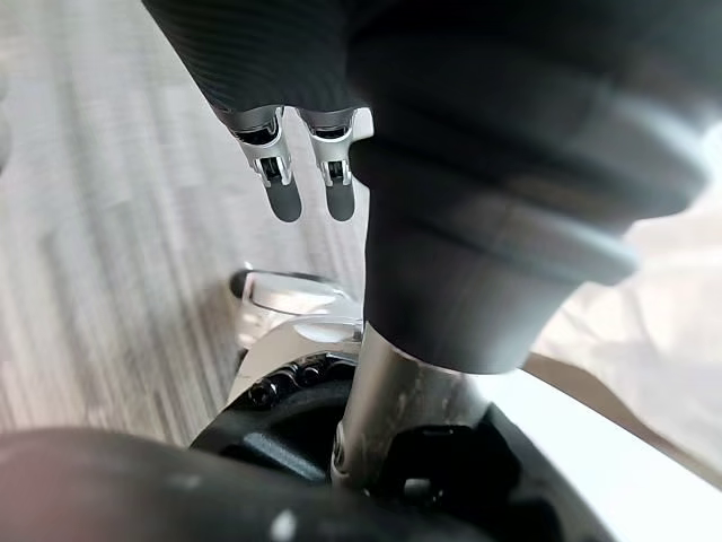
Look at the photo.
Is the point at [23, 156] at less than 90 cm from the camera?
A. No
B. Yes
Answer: B
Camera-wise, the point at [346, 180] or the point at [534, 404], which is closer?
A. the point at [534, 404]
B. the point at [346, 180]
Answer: A
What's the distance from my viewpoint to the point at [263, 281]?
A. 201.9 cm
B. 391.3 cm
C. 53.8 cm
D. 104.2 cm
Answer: C
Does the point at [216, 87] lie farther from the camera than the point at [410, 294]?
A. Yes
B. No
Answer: A
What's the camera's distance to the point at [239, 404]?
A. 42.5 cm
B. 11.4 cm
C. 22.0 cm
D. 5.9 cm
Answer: B
